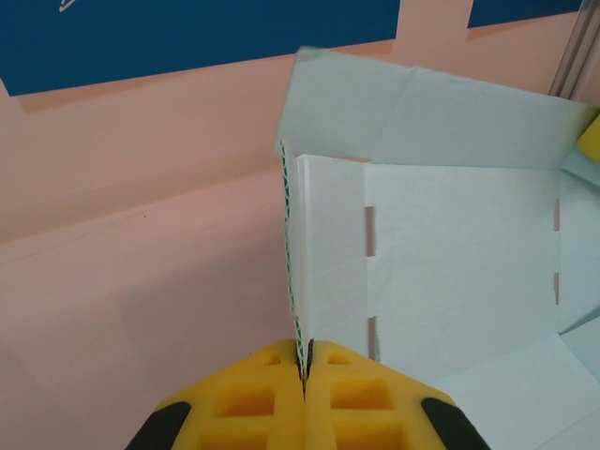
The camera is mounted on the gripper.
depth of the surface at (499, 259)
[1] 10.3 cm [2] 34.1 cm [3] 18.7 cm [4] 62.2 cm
[3]
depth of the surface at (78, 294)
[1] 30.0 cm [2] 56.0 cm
[1]
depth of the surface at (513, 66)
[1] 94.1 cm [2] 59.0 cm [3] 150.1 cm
[2]
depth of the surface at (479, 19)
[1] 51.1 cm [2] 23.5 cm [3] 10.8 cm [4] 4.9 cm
[1]
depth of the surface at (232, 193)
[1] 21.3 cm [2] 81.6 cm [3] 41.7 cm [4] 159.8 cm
[3]
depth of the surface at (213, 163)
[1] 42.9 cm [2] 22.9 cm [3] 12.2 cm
[1]
